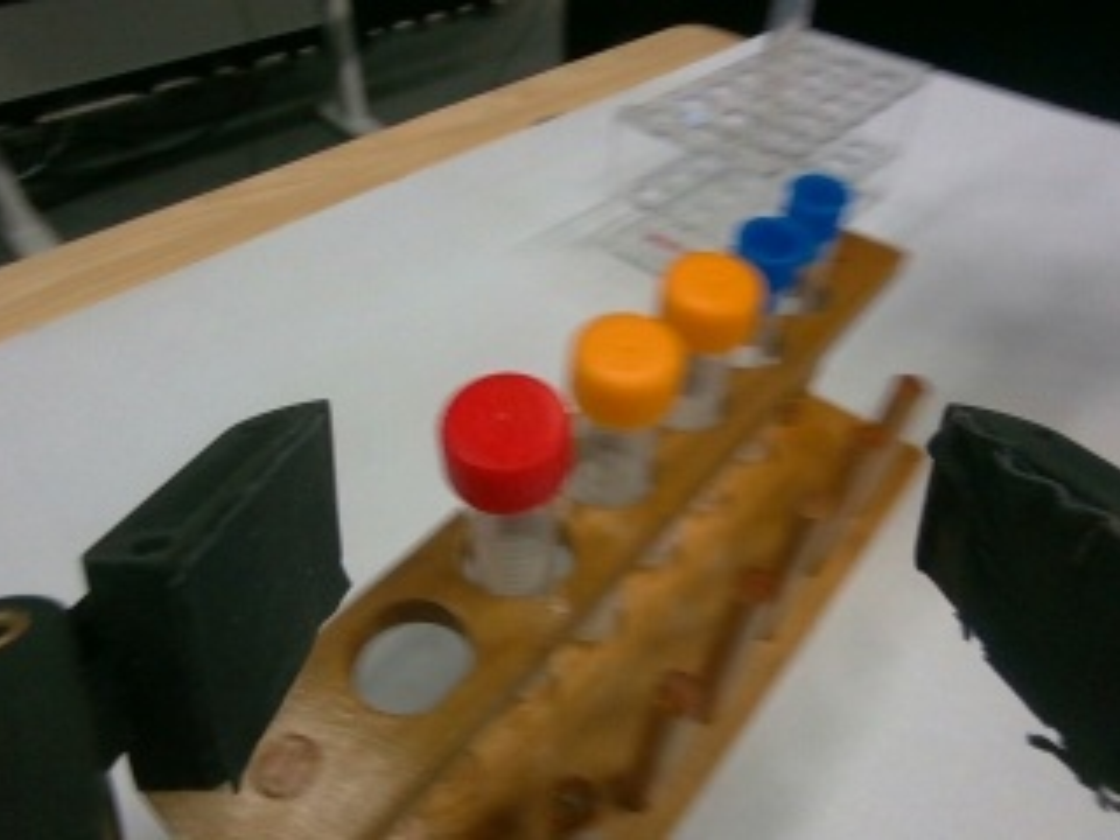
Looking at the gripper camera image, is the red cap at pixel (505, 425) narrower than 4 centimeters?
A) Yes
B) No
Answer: A
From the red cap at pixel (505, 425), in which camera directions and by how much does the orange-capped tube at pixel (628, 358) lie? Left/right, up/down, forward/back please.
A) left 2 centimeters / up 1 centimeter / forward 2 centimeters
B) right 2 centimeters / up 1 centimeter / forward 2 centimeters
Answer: B
